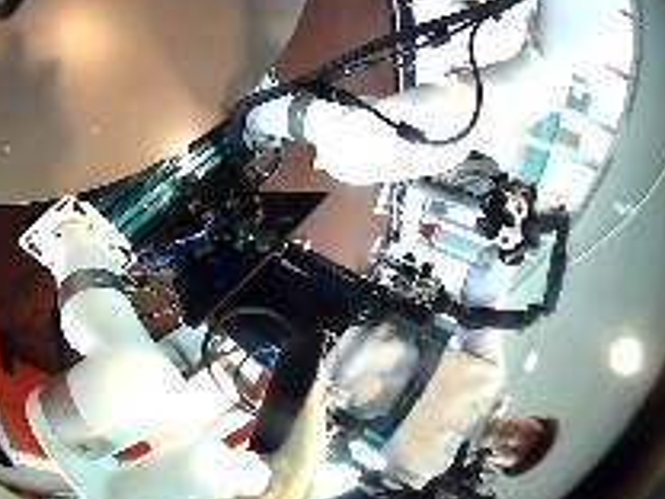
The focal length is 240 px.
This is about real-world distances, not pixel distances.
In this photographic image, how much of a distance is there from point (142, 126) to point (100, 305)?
0.23 meters

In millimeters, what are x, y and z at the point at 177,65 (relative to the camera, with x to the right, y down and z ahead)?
(-198, -232, 208)

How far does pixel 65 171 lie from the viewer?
0.16m

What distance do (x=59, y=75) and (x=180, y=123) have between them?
0.18m

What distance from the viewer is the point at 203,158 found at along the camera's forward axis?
0.40m

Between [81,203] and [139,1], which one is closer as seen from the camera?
[139,1]

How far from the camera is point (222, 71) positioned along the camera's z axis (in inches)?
10.52

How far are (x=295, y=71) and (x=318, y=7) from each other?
21.20 inches

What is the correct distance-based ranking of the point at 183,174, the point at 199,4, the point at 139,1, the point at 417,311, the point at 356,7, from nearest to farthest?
1. the point at 139,1
2. the point at 199,4
3. the point at 183,174
4. the point at 417,311
5. the point at 356,7

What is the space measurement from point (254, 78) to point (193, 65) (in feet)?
0.39

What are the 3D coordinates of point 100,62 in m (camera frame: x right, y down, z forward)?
(-0.253, -0.191, 0.128)

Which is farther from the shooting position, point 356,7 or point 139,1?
point 356,7

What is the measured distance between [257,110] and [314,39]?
1.41 metres

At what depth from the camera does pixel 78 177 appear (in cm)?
18.1

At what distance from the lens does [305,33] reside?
1153 mm

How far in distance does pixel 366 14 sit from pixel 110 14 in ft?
8.11

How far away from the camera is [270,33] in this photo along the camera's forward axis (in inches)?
11.53

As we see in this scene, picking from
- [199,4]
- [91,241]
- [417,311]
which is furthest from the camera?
[417,311]

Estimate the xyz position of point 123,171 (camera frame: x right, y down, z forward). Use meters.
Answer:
(-0.272, -0.085, 0.229)

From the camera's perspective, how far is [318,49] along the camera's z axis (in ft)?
4.32

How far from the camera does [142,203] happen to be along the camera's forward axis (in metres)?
0.34

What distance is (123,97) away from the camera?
176mm

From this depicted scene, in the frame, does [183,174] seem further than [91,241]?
Yes
